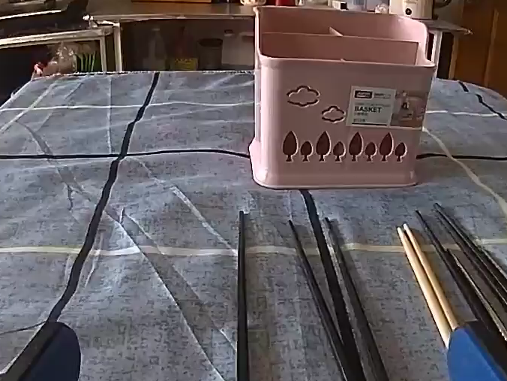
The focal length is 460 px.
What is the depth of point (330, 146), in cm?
38.3
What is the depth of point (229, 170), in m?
0.410
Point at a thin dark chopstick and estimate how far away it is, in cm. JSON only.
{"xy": [381, 378], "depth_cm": 21.2}
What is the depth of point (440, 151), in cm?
46.6
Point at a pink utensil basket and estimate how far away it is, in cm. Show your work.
Pixel: (343, 83)
Opposite edges: (255, 96), (427, 102)
Apparent size = √((427 - 255)² + (102 - 96)²) = 172 px
Real size ≈ 14.5 cm
Distance from the camera = focal length · real size / apparent size = 460 · 14.5 / 172 = 38.8 cm
